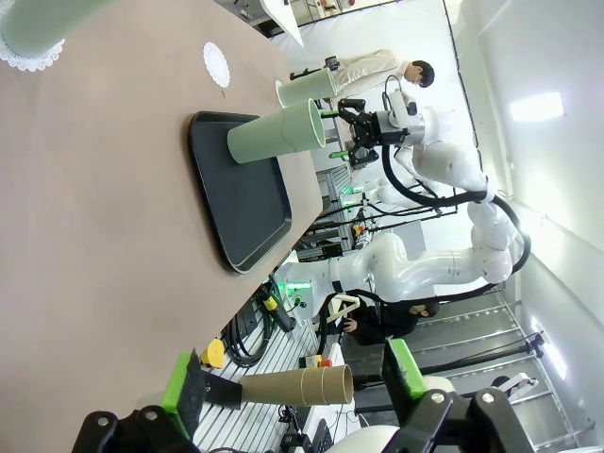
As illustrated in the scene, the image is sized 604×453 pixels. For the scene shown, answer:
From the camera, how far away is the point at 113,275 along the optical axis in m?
0.289

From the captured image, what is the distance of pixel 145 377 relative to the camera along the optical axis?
294mm

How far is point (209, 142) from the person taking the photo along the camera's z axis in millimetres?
520

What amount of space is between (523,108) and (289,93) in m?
3.073

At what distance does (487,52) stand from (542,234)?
6.912ft

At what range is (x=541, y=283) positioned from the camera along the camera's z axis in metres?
3.121

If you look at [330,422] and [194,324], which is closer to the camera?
[194,324]

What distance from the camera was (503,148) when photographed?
11.136 ft

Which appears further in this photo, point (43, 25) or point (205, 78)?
point (205, 78)

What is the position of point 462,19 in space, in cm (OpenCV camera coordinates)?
(190.0, -244.5, 304.9)

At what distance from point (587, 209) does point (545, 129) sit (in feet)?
2.815

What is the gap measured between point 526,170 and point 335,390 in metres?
3.523

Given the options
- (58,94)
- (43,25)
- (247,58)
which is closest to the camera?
(43,25)

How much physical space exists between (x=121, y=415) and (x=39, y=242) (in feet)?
0.545

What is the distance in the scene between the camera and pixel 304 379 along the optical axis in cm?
65.5

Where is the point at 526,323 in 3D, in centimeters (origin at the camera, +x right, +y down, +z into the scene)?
(282.3, 110.2, 345.8)

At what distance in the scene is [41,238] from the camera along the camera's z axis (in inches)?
8.59

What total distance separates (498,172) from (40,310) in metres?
4.324

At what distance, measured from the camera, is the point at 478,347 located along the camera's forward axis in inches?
134.53

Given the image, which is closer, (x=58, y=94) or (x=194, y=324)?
(x=58, y=94)

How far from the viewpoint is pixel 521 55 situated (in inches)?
98.85

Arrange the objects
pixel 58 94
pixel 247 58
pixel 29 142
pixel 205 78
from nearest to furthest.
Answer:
pixel 29 142
pixel 58 94
pixel 205 78
pixel 247 58

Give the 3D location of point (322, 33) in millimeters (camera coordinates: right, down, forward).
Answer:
(225, -1743, 2637)
